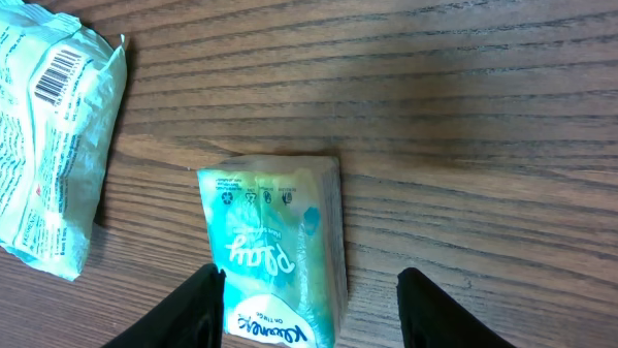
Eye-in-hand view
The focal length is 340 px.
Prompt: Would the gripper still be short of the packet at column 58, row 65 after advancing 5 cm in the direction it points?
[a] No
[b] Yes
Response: [b]

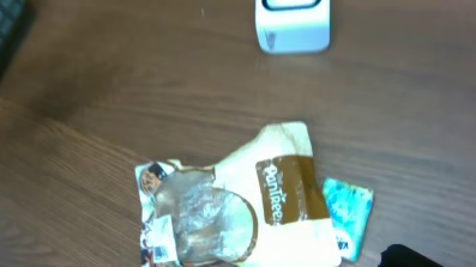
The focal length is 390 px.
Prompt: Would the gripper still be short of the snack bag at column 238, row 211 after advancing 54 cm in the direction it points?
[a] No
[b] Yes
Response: [a]

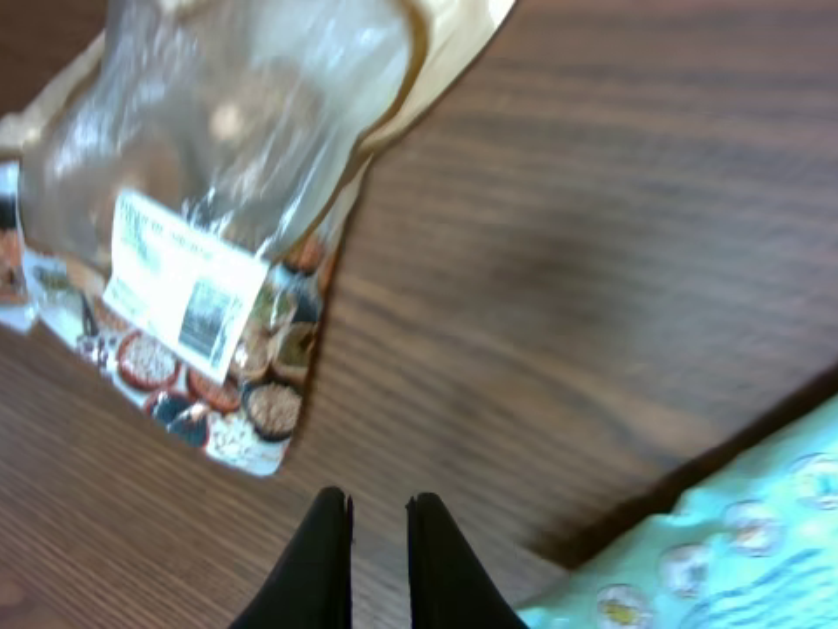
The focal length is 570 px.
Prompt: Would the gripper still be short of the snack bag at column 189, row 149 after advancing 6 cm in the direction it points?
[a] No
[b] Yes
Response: [b]

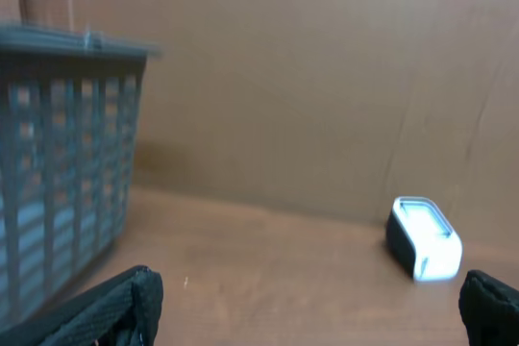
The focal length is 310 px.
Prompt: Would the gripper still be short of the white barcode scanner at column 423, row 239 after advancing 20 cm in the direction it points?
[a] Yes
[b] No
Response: [a]

